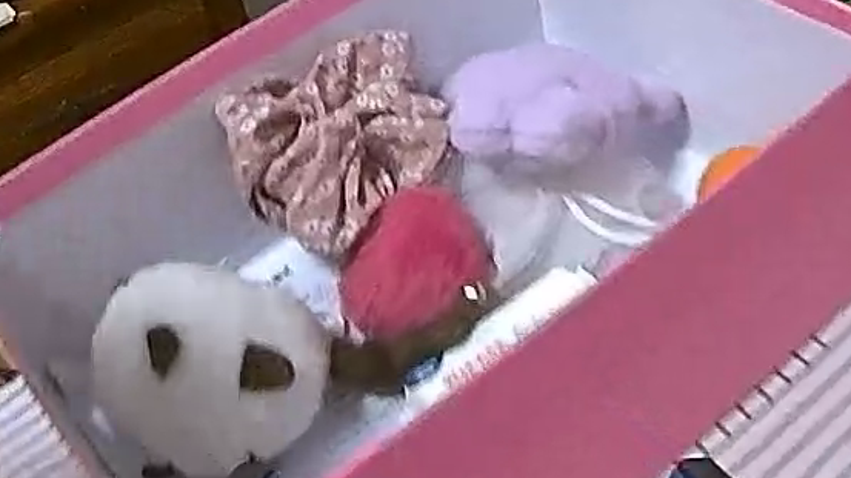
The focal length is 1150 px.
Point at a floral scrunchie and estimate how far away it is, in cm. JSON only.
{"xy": [334, 145], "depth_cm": 41.6}
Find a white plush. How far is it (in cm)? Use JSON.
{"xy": [211, 368], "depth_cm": 36.9}
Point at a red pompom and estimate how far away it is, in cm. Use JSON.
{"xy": [419, 252], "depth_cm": 41.5}
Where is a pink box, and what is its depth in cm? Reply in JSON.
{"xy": [627, 306], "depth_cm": 31.2}
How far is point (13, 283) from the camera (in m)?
0.401
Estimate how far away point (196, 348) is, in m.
0.369
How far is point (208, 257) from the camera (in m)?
0.463
